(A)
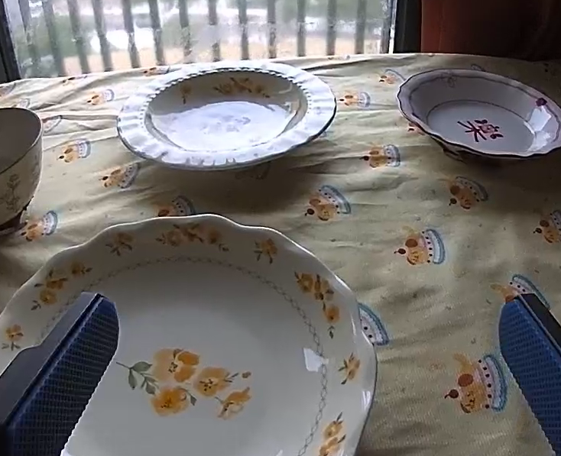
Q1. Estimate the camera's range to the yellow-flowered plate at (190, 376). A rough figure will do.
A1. I'd say 0.25 m.

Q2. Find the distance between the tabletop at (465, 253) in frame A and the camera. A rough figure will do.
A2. That's 0.32 m.

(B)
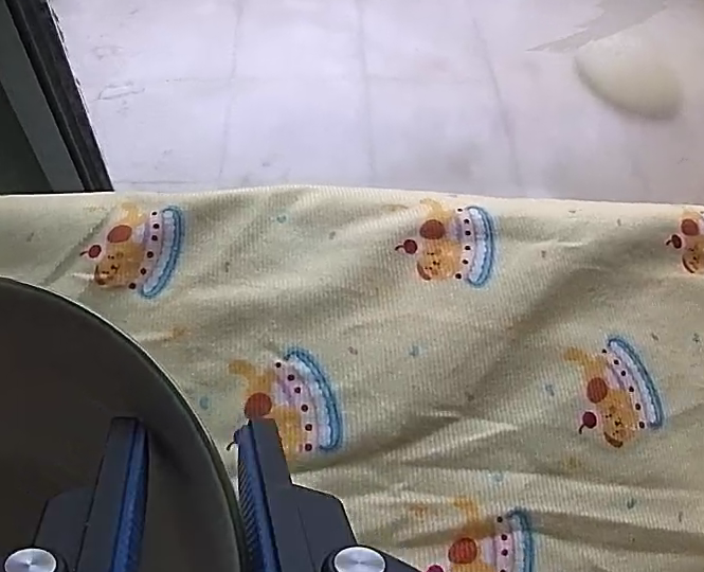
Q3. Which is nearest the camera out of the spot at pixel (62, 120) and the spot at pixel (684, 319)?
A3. The spot at pixel (684, 319) is in front.

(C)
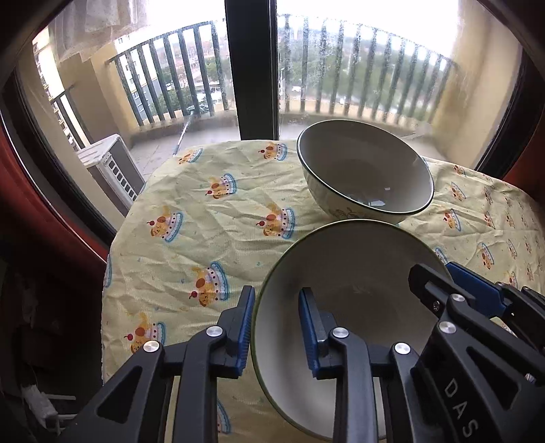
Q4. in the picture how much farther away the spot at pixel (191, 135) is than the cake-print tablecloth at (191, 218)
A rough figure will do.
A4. Close to 1.39 m.

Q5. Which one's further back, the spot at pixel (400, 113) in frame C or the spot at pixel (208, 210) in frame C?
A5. The spot at pixel (400, 113) in frame C lies farther out.

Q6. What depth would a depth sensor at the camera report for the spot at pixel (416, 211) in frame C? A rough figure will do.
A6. 0.12 m from the camera.

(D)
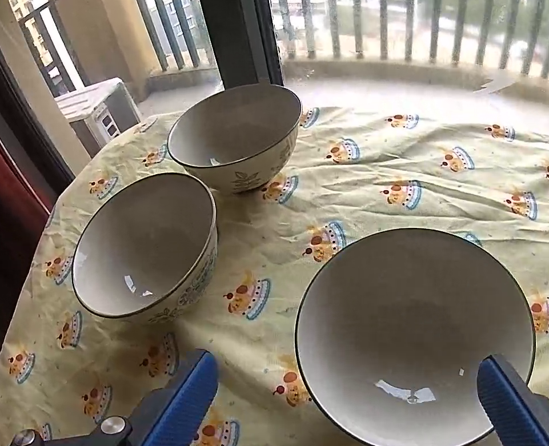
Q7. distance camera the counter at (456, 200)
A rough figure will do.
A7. It's roughly 0.29 m from the lens.

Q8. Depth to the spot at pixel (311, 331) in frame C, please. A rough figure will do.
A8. 0.08 m.

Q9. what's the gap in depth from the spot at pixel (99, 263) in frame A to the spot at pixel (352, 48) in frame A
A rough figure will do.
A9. Looks like 0.47 m.

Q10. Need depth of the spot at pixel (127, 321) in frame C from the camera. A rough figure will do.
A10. 0.14 m from the camera.

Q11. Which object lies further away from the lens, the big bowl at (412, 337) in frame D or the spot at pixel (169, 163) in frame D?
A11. The spot at pixel (169, 163) in frame D is the farther one.

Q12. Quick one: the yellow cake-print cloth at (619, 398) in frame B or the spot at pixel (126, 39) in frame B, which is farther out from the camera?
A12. The spot at pixel (126, 39) in frame B is the more distant one.

